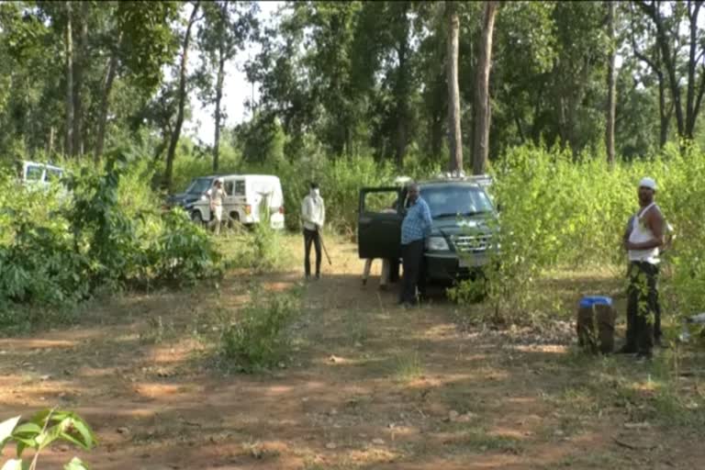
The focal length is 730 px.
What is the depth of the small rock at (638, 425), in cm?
514.5
